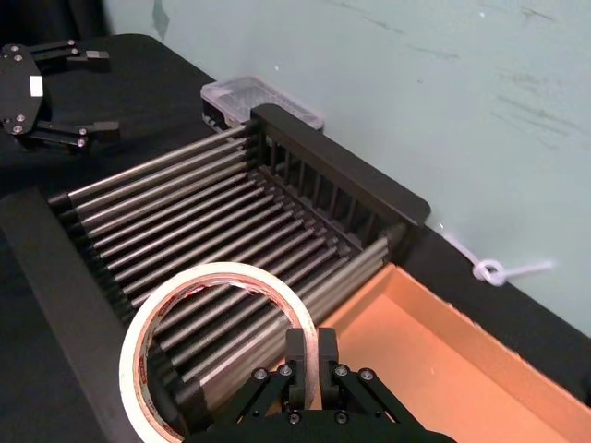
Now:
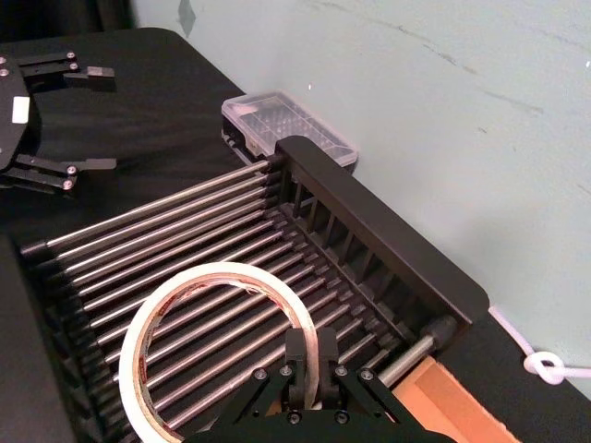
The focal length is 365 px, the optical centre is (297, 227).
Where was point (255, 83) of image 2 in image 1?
[228, 72]
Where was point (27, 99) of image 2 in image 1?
[40, 77]
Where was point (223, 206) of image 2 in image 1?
[211, 166]
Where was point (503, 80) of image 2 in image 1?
[426, 36]
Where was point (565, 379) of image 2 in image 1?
[507, 281]
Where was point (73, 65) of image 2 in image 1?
[74, 50]
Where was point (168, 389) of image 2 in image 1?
[178, 310]
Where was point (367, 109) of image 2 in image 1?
[327, 78]
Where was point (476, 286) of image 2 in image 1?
[419, 199]
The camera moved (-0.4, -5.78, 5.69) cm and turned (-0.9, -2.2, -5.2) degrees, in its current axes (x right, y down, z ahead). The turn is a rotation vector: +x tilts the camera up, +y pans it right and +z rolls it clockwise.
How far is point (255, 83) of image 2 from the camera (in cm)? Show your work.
Same point in image 1: (228, 72)
Lens distortion: small
With the camera's turn undone = (228, 72) rotated by (0.9, 2.2, 5.2) degrees = (257, 61)
Shift in y = 61 - 83 = -22 px
Pixels from centre = 61 - 227 = -166 px
Depth = (focal length * move down - pixels from centre * move ahead) / shift = (365 * (-5.78) - (-166) * 5.69) / (-22) = (-2109.7 - (-944.54)) / (-22) = -1165.16 / (-22) = 53.0 cm
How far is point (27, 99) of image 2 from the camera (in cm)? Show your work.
Same point in image 1: (40, 77)
Lens distortion: small
With the camera's turn undone = (40, 77) rotated by (0.9, 2.2, 5.2) degrees = (73, 52)
Shift in y = 52 - 99 = -47 px
Pixels from centre = 52 - 227 = -175 px
Depth = (focal length * move down - pixels from centre * move ahead) / shift = (365 * (-5.78) - (-175) * 5.69) / (-47) = (-2109.7 - (-995.75)) / (-47) = -1113.95 / (-47) = 23.7 cm
